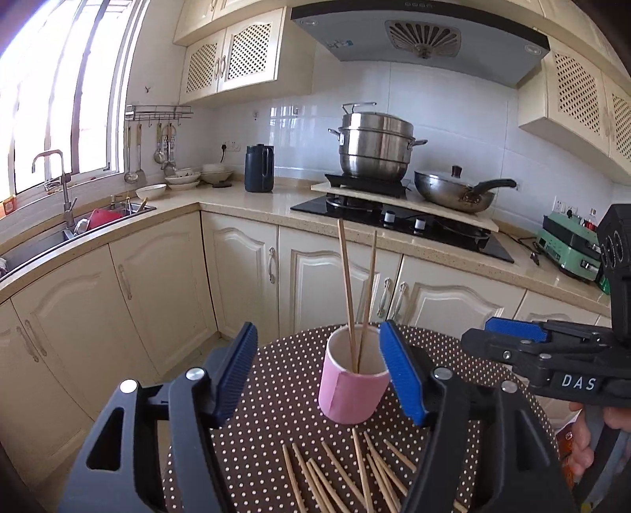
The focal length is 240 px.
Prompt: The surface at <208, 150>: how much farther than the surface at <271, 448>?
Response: 120.3 cm

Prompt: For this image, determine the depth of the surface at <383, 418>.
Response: 26.4 cm

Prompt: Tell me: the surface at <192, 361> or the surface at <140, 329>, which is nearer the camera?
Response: the surface at <140, 329>

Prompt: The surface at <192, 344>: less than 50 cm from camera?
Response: no

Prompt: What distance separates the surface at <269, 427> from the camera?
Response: 24.6 cm

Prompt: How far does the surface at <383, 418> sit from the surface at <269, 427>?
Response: 14.7 cm

